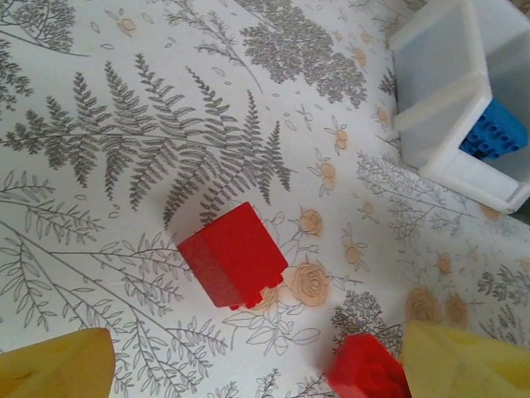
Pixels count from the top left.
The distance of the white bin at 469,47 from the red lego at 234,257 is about 24.0 cm.
